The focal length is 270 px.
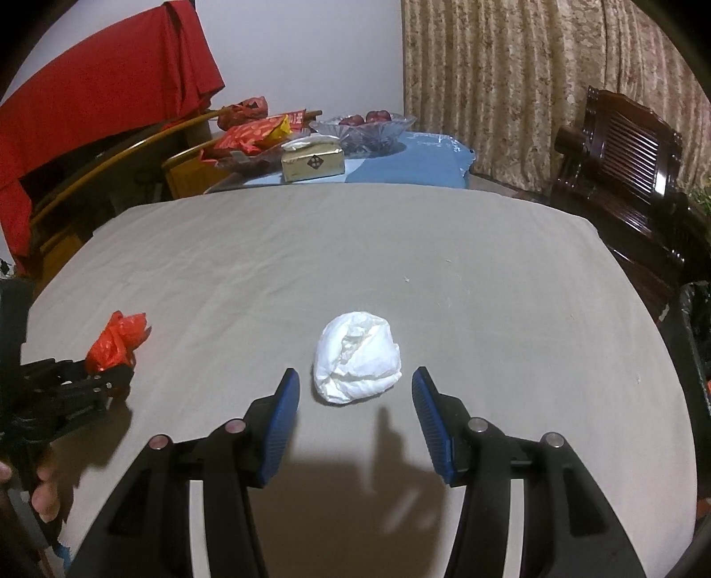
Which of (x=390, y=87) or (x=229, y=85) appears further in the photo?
(x=390, y=87)

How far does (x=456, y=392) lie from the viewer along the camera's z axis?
0.17 metres

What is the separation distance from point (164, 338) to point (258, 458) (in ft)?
0.76

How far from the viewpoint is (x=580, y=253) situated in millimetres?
272

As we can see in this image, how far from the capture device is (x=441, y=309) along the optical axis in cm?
22.5

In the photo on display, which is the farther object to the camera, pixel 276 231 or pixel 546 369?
pixel 276 231

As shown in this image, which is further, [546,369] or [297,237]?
[297,237]

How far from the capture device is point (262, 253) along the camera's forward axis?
31.2cm

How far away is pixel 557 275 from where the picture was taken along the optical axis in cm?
24.4

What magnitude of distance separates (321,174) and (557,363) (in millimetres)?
480

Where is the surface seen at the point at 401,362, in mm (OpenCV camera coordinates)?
(32, 43, 193)

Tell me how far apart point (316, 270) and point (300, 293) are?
3.6cm

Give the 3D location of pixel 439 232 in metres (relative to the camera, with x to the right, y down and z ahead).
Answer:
(0.100, -0.086, 0.312)

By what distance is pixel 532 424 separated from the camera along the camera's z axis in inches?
5.64

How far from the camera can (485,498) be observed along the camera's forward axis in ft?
0.15

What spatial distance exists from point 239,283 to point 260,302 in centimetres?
4.6

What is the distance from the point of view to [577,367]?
166 millimetres

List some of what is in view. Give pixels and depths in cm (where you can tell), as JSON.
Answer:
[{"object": "glass fruit bowl", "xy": [365, 127]}, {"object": "gold tissue box", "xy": [313, 165], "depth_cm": 46.3}, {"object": "crumpled white paper ball", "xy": [358, 358], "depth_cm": 15.9}, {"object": "dark carved chair", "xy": [631, 169]}]
